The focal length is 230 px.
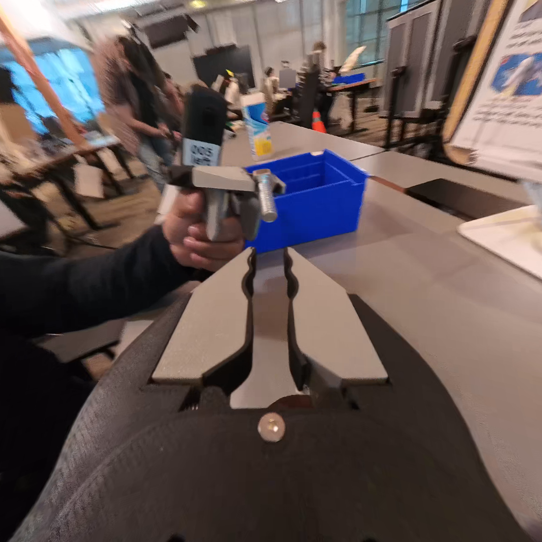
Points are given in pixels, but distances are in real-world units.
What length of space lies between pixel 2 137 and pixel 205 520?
3.52 metres

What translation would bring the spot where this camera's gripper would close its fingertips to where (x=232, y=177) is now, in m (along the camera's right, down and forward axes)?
(-0.026, -0.048, 0.001)

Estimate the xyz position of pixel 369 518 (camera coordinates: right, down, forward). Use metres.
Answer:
(0.017, 0.042, 0.038)

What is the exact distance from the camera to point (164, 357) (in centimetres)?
6.9

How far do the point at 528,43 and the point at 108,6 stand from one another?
271.48 inches

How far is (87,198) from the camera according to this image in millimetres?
4031

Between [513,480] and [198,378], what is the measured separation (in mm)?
240

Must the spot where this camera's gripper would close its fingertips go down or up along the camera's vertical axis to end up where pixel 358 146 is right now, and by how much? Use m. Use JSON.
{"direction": "up", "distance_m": 0.442}

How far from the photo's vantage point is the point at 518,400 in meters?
0.19

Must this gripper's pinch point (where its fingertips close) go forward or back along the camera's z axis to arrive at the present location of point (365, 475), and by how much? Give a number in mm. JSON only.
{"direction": "back", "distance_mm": 110}

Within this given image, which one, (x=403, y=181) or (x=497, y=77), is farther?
(x=403, y=181)

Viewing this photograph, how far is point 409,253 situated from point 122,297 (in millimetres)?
441

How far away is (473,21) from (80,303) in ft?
3.59

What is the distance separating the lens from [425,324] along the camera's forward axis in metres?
0.26

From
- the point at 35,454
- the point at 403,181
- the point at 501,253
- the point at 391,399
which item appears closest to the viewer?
the point at 391,399

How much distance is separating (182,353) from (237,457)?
0.03m

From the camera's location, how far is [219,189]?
0.17 m

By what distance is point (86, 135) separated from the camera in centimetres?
429.3

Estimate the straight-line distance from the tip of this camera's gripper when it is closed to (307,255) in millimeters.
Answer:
251

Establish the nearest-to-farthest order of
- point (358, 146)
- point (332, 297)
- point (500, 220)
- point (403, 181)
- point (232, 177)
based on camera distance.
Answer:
1. point (332, 297)
2. point (232, 177)
3. point (500, 220)
4. point (403, 181)
5. point (358, 146)

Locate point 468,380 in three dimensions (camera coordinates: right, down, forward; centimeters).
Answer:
(18.1, 10.0, 20.8)

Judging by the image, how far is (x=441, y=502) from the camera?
4.0 cm

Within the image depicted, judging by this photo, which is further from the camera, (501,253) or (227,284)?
(501,253)

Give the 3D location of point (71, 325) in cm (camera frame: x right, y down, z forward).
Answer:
(-32.2, 8.9, 36.8)

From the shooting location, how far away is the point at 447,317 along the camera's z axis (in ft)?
0.85

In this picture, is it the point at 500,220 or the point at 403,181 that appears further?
the point at 403,181

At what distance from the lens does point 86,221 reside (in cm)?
265.0
